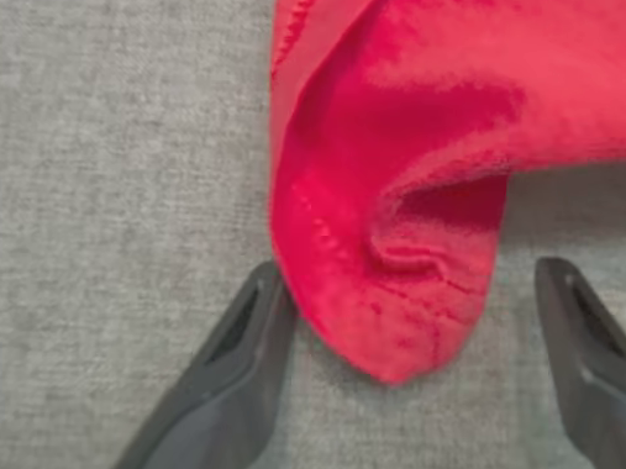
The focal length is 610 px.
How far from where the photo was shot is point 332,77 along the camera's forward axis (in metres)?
0.109

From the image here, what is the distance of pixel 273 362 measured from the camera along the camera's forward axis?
0.089 metres

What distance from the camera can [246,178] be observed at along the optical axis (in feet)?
0.378

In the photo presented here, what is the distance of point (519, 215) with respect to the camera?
0.367ft

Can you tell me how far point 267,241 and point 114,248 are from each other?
0.084 feet

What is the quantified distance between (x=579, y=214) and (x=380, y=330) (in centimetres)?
4.7

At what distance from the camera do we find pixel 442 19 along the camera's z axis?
0.355ft

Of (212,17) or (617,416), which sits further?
(212,17)

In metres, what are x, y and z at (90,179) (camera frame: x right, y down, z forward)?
(-0.039, -0.010, 0.116)

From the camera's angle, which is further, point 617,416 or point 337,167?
point 337,167

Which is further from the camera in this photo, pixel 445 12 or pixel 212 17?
pixel 212 17

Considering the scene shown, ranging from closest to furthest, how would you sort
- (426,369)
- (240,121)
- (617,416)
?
(617,416) < (426,369) < (240,121)

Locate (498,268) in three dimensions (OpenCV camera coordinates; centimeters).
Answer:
(3.4, 0.6, 10.8)

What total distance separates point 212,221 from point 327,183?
22 millimetres

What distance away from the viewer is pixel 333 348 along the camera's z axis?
0.099 meters

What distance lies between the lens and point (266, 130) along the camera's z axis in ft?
0.392

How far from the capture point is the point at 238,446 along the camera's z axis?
80 millimetres

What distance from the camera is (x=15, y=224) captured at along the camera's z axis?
0.372ft

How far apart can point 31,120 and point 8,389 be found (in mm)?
49

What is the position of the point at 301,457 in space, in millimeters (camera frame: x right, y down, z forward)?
(-2, 35, 97)

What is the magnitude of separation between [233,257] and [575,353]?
0.197 feet

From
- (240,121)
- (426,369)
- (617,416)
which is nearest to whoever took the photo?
(617,416)
